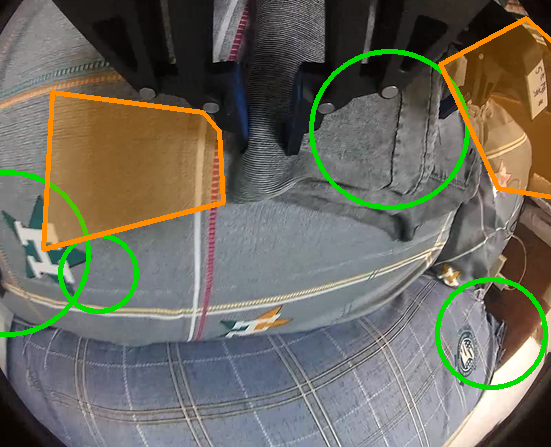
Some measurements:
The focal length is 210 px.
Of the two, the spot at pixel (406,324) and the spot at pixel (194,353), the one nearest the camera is the spot at pixel (194,353).
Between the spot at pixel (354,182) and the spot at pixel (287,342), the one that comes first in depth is the spot at pixel (354,182).
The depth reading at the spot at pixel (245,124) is 3.7 in.
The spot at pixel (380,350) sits 11.0 in from the camera.
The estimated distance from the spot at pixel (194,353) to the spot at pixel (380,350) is 12.4 in.
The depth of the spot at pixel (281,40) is 3.5 in.
